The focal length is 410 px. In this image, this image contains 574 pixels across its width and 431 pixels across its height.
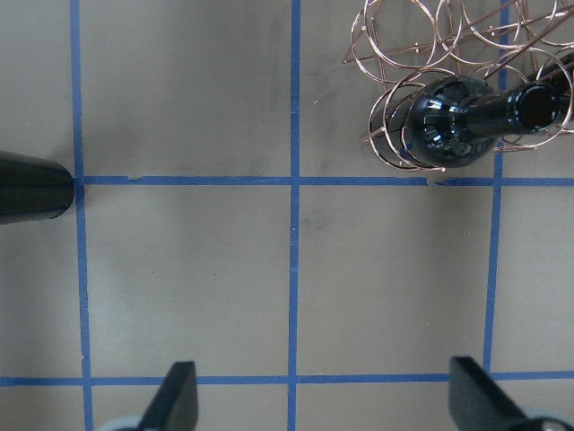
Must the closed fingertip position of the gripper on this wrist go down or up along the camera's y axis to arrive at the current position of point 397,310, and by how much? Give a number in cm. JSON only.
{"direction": "down", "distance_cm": 5.6}

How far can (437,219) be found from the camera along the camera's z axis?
486 millimetres

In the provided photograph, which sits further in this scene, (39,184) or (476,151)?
(39,184)

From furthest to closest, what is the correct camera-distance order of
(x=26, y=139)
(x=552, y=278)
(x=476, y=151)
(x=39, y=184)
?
(x=552, y=278) → (x=26, y=139) → (x=39, y=184) → (x=476, y=151)

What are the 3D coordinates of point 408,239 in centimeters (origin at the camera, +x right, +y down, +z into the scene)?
(13.7, 3.1, 48.7)

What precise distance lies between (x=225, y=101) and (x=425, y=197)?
254 millimetres

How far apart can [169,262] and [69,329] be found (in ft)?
0.471

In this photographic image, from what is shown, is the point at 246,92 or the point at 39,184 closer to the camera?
the point at 39,184

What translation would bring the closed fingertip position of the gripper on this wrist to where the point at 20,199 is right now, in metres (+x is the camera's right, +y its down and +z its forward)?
(-0.246, -0.071, 0.198)

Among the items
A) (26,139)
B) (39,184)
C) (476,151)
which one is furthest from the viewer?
(26,139)

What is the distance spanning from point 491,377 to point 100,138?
0.544m

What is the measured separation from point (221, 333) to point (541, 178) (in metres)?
0.418

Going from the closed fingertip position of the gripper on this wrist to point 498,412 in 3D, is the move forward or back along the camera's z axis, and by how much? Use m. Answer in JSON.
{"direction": "back", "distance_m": 0.048}

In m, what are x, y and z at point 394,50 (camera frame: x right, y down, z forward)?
(0.114, -0.182, 0.465)

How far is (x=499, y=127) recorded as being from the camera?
0.248 m

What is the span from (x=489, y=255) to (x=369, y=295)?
0.151 m

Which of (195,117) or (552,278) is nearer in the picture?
(195,117)

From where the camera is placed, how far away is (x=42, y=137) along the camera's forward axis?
0.462 metres

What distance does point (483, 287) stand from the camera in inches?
19.54

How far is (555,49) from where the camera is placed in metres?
0.471

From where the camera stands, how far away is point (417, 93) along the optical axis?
34.9cm

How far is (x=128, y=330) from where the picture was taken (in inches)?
19.19

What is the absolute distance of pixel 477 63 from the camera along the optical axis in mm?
444

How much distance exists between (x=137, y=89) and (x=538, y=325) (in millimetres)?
548

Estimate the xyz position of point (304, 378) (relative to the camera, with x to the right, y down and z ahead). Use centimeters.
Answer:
(1.5, 20.0, 50.0)

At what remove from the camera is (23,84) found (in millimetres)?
455

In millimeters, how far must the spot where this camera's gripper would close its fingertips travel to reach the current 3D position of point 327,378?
371
